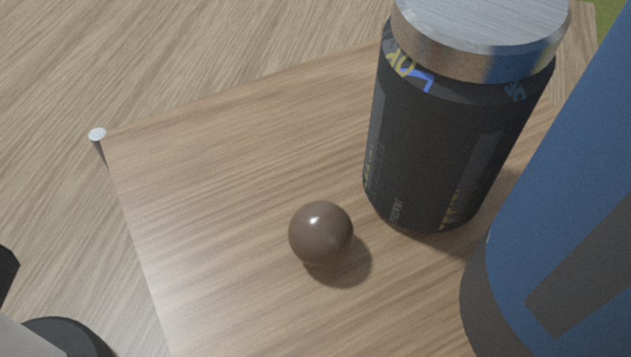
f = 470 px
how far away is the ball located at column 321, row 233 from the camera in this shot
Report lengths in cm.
19.4 centimetres.

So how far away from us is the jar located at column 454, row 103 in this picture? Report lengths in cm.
15.2 centimetres.

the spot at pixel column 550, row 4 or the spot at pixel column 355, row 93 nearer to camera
The spot at pixel column 550, row 4.

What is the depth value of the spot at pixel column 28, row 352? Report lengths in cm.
30.0 centimetres.

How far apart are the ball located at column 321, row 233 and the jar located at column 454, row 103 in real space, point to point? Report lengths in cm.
7.7 centimetres.

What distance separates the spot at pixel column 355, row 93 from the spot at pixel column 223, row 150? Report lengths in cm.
8.6 centimetres.

